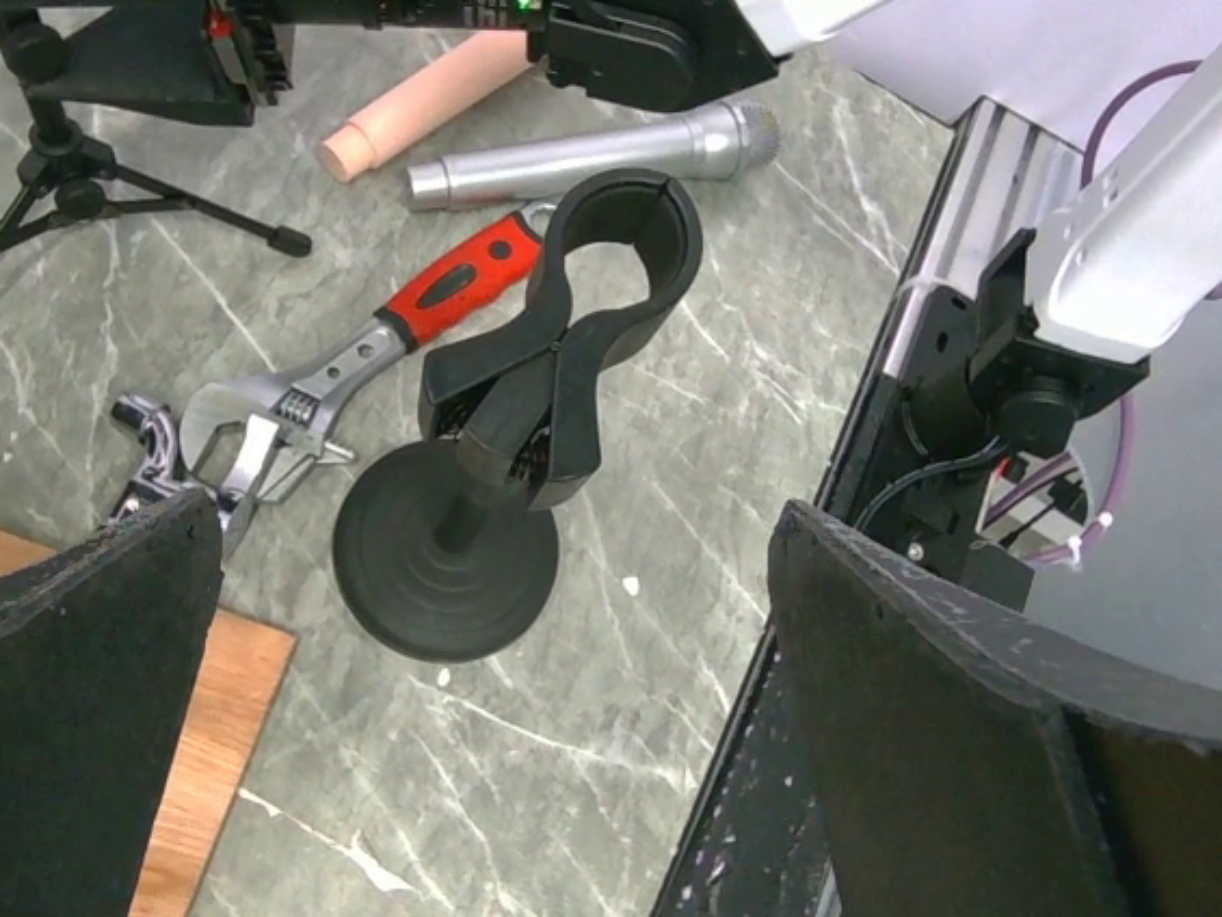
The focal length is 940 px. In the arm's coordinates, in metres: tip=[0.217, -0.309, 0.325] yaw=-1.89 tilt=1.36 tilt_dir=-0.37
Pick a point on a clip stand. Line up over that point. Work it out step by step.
Clip stand: pixel (448, 533)
Going straight down, the gripper lands at: (358, 745)
Offset right in the image ≈ 0.032 m
Offset up in the image ≈ 0.092 m
Image right, in the arm's axes = (cos(yaw), sin(yaw)) = (cos(-1.89), sin(-1.89)) = (-0.314, -0.949)
Image up, in the arm's axes = (-sin(yaw), cos(yaw)) = (0.949, -0.314)
Move = offset right × image right + offset up × image up = 0.032 × (-0.314, -0.949) + 0.092 × (0.949, -0.314) = (0.077, -0.059) m
Target = tip + move = (0.217, -0.309) + (0.077, -0.059) = (0.294, -0.368) m
Length of the move = √(0.077² + (-0.059)²) = 0.097 m
Lined up already (within 0.02 m)? 0.097 ≥ 0.02, so no
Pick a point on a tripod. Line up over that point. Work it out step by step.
Tripod: pixel (65, 165)
Going straight down, the gripper lands at: (358, 745)
Offset right in the image ≈ -0.174 m
Offset up in the image ≈ 0.265 m
Image right, in the arm's axes = (cos(yaw), sin(yaw)) = (cos(-1.89), sin(-1.89)) = (-0.314, -0.949)
Image up, in the arm's axes = (-sin(yaw), cos(yaw)) = (0.949, -0.314)
Move = offset right × image right + offset up × image up = -0.174 × (-0.314, -0.949) + 0.265 × (0.949, -0.314) = (0.306, 0.082) m
Target = tip + move = (0.217, -0.309) + (0.306, 0.082) = (0.523, -0.227) m
Length of the move = √(0.306² + 0.082²) = 0.317 m
Lined up already (within 0.02 m)? 0.317 ≥ 0.02, so no
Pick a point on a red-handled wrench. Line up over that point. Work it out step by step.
Red-handled wrench: pixel (295, 396)
Going straight down, the gripper lands at: (358, 745)
Offset right in the image ≈ -0.046 m
Offset up in the image ≈ 0.159 m
Image right, in the arm's axes = (cos(yaw), sin(yaw)) = (cos(-1.89), sin(-1.89)) = (-0.314, -0.949)
Image up, in the arm's axes = (-sin(yaw), cos(yaw)) = (0.949, -0.314)
Move = offset right × image right + offset up × image up = -0.046 × (-0.314, -0.949) + 0.159 × (0.949, -0.314) = (0.165, -0.006) m
Target = tip + move = (0.217, -0.309) + (0.165, -0.006) = (0.382, -0.315) m
Length of the move = √(0.165² + (-0.006)²) = 0.165 m
Lined up already (within 0.02 m)? 0.165 ≥ 0.02, so no
